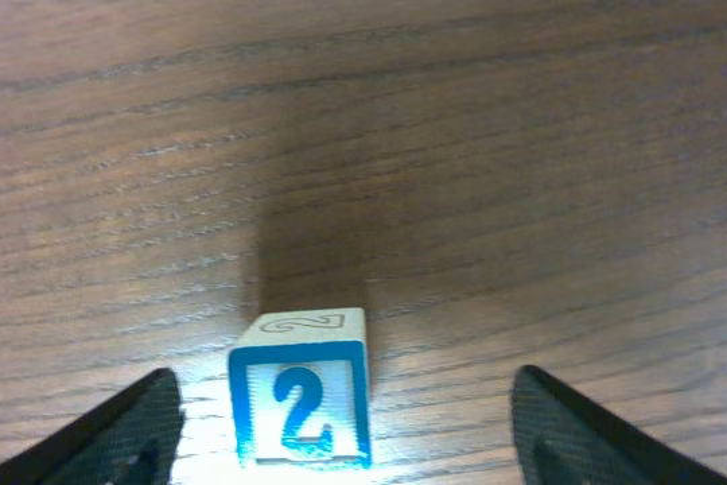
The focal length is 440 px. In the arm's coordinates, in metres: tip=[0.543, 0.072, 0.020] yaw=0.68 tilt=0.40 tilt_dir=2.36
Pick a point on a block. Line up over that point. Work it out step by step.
Block: pixel (298, 365)
Going straight down, the gripper lands at: (339, 401)
Gap right in the picture ≈ -0.009 m
Gap up in the picture ≈ 0.008 m
Picture right, in the arm's axes = (cos(yaw), sin(yaw)) = (cos(0.68), sin(0.68)) = (0.778, 0.629)
Picture up, in the arm's axes = (-sin(yaw), cos(yaw)) = (-0.629, 0.778)
Move = gap right × picture right + gap up × picture up = -0.009 × (0.778, 0.629) + 0.008 × (-0.629, 0.778) = (-0.012, 0.001) m
New position = tip + move = (0.543, 0.072) + (-0.012, 0.001) = (0.531, 0.073) m
Distance to move = √((-0.012)² + 0.001²) = 0.012 m
Lined up before moving (within 0.02 m)? 0.012 < 0.02, so yes
